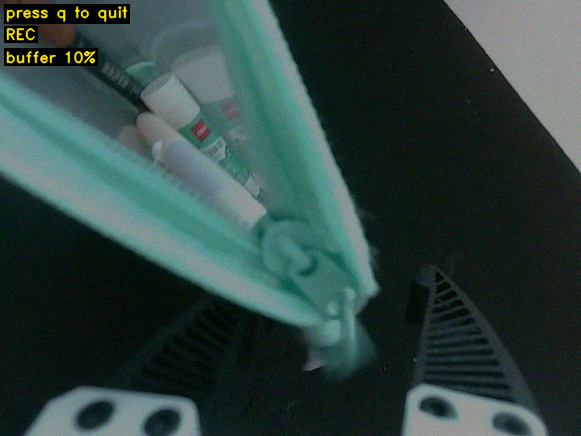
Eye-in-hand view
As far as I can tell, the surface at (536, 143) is 35.5 cm from the camera.
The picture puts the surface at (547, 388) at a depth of 30.2 cm.
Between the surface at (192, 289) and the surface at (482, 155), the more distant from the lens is the surface at (482, 155).
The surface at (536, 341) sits 30.8 cm from the camera.
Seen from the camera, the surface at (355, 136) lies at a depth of 30.6 cm.
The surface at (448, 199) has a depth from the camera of 31.7 cm.
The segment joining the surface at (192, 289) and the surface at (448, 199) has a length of 20.0 cm.
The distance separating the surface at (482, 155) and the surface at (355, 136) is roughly 11.2 cm.
